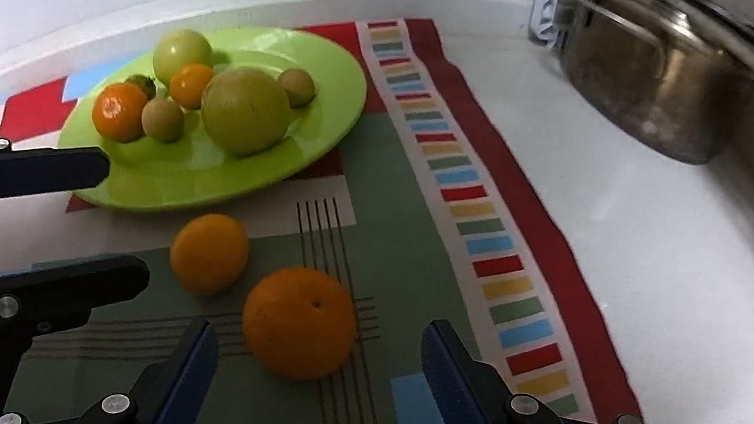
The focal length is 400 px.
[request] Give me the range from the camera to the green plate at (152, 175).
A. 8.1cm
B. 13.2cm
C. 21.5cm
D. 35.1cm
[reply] C
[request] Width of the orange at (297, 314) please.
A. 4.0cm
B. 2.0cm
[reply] A
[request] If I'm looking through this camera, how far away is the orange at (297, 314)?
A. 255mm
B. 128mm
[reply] B
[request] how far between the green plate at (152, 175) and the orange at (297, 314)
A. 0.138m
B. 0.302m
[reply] A
